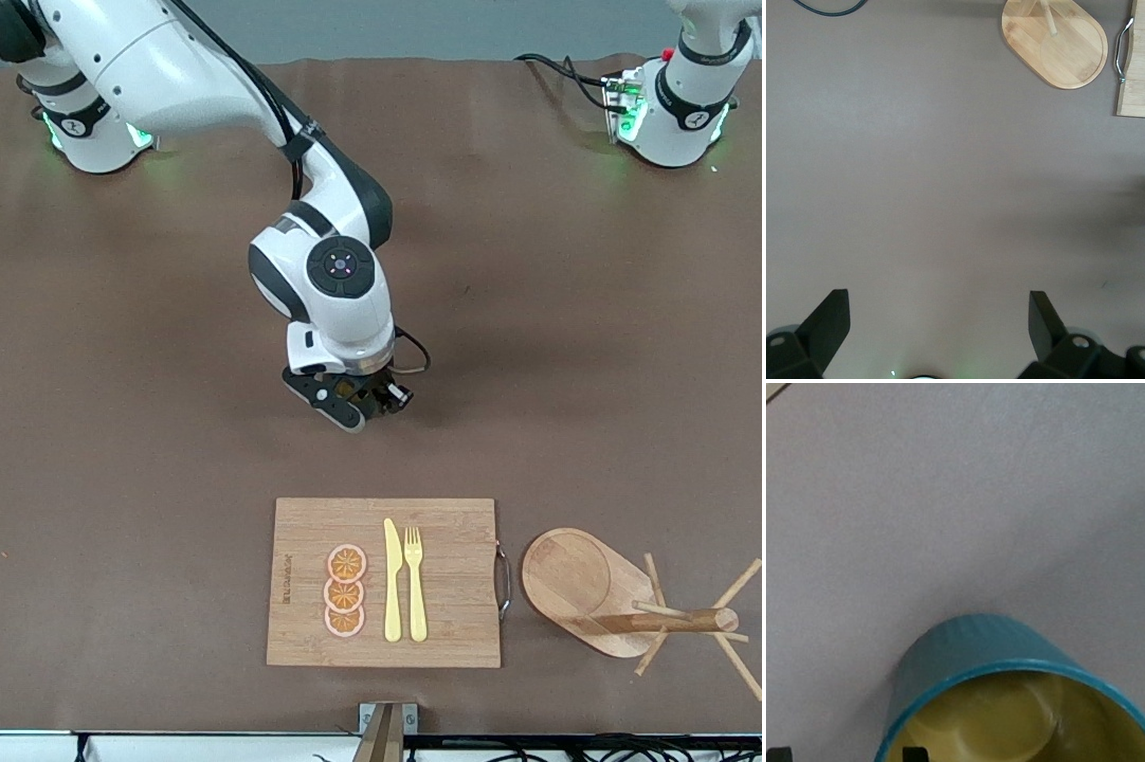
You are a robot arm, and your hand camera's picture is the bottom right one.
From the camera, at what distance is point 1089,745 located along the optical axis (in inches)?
8.06

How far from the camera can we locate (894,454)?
0.223 m

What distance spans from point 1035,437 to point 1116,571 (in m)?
0.066

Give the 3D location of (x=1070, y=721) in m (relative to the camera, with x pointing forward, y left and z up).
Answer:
(0.223, -0.047, -0.062)

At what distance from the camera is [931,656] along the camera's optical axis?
0.569 ft

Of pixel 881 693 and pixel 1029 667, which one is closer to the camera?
pixel 1029 667

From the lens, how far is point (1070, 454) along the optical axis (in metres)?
0.228

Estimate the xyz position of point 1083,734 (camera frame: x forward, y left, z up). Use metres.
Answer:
(0.211, -0.050, -0.064)

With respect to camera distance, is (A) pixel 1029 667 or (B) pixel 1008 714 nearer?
(A) pixel 1029 667

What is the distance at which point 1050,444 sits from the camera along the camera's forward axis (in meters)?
0.227

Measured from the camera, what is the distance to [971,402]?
223 mm

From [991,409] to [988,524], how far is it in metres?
0.048

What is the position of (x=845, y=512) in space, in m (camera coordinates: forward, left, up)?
(0.223, 0.048, 0.026)

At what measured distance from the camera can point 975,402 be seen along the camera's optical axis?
223 millimetres

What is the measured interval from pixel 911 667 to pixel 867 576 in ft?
0.187

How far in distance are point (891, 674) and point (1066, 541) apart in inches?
3.77

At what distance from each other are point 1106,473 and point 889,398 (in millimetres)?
97

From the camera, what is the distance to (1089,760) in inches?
7.84

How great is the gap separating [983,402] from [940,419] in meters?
0.019

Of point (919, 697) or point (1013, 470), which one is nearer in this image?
point (919, 697)

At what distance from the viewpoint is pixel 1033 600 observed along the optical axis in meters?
0.232
